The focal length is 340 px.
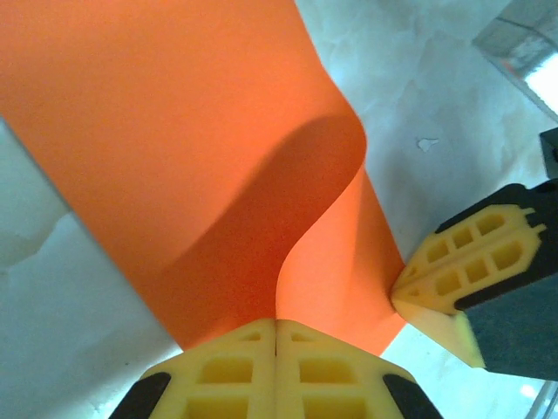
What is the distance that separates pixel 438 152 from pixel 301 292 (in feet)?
0.337

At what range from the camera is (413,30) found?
156 mm

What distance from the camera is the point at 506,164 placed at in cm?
20.6

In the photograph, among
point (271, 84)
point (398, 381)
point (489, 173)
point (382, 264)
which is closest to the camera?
point (398, 381)

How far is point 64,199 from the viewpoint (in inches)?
3.49

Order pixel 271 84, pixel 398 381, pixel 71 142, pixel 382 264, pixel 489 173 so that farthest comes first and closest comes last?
pixel 489 173 > pixel 382 264 > pixel 271 84 > pixel 71 142 > pixel 398 381

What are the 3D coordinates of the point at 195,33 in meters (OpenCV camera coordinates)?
(-0.024, -0.055, 0.104)

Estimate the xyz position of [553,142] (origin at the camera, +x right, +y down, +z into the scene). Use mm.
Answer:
(116, -29, 140)

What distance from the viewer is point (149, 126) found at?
0.099 m

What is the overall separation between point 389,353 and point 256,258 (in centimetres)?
8.7

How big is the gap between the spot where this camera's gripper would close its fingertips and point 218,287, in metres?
0.028

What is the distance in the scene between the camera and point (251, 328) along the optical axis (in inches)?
3.32

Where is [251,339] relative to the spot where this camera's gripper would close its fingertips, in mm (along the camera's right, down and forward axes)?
(-6, -4, -12)

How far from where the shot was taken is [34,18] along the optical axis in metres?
0.083

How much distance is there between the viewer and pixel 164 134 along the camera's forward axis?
10.1cm

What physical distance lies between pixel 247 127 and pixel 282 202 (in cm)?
2.9

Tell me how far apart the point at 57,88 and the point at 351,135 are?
4.01 inches

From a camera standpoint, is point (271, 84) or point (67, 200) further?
point (271, 84)

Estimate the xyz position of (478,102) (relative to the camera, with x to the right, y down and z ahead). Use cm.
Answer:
(11.3, -6.0, 18.7)

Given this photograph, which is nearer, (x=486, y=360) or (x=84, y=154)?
(x=84, y=154)

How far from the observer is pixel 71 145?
89mm

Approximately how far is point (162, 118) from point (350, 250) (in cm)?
8.7

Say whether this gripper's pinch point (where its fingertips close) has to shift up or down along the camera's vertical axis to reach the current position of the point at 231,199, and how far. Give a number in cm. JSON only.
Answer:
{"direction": "up", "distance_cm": 3.9}

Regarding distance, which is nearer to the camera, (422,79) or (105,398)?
(105,398)

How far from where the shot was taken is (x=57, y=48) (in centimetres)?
8.6

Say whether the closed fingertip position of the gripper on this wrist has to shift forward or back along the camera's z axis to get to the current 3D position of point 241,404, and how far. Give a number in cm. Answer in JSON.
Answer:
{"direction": "back", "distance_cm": 3.4}

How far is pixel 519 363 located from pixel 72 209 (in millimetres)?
157
